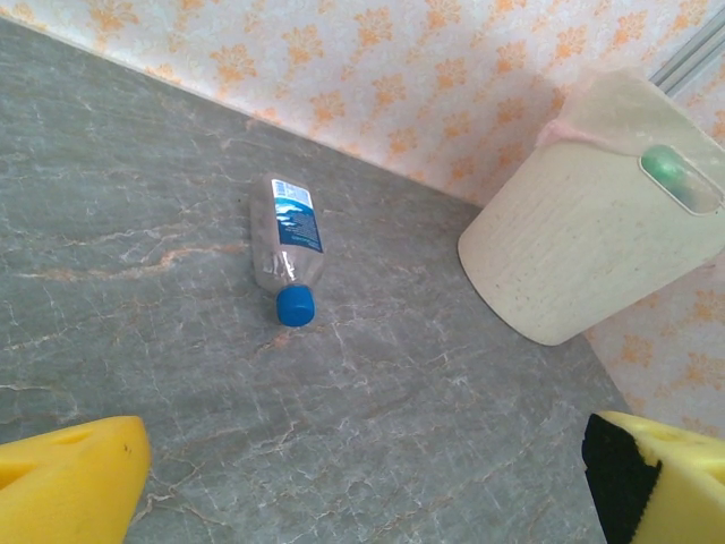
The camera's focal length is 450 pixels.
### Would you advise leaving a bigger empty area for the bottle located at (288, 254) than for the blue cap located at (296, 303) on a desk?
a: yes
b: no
a

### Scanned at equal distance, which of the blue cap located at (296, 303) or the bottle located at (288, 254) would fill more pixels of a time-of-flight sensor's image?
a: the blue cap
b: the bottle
b

